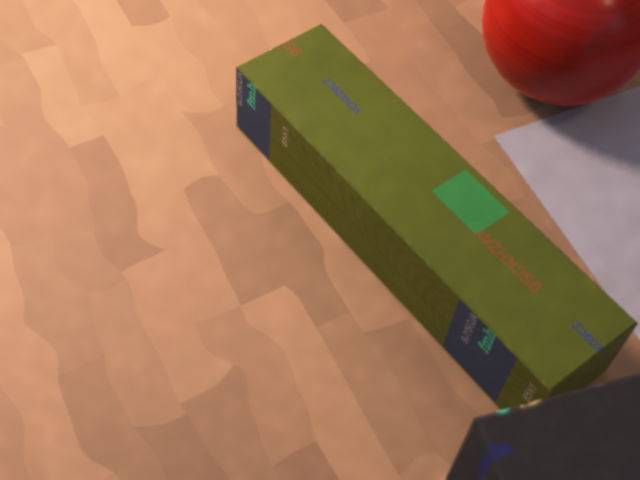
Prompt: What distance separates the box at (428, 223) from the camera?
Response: ~0.364 meters

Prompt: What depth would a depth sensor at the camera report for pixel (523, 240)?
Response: ~0.362 meters

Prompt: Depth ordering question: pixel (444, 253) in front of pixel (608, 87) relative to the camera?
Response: Yes

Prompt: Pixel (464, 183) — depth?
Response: ~0.375 meters

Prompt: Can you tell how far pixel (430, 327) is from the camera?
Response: ~0.377 meters

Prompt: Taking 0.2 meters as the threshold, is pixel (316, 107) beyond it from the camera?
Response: Yes

